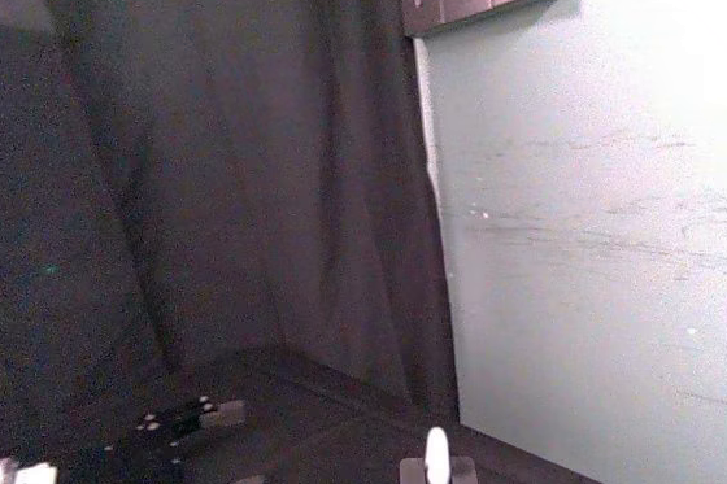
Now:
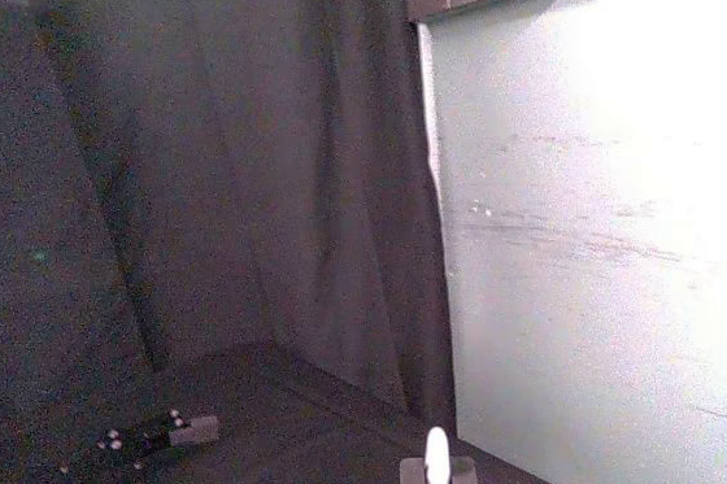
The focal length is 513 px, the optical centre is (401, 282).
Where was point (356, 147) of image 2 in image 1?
[358, 154]
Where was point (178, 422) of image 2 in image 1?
[207, 406]
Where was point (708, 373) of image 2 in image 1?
[698, 359]
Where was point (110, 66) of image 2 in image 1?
[125, 82]
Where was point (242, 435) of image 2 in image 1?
[259, 428]
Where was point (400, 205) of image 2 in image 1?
[401, 209]
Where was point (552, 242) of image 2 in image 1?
[548, 240]
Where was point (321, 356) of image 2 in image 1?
[328, 355]
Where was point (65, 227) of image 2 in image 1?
[84, 236]
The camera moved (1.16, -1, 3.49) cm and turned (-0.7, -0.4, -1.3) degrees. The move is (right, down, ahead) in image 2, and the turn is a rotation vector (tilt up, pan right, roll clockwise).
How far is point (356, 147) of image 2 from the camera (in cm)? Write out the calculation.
Match in image 1: (358, 154)
Lens distortion: small
Without the rotation = (358, 154) rotated by (0.7, 0.4, 1.3) degrees = (364, 146)
Disparity in x = 364 - 356 = 8 px, too small to triangulate
Depth by eye: about 82.6 cm
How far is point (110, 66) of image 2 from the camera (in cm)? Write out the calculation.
Match in image 1: (125, 82)
Lens distortion: small
Without the rotation = (125, 82) rotated by (0.7, 0.4, 1.3) degrees = (133, 69)
Disparity in x = 133 - 110 = 23 px
Pixels from centre = 133 - 401 = -268 px
Depth = (focal length * move right - pixels from centre * move ahead) / disparity = (513 * 1.16 - (-268) * 3.49) / 23 = (595.08 - (-935.32)) / 23 = 1530.4 / 23 = 66.5 cm
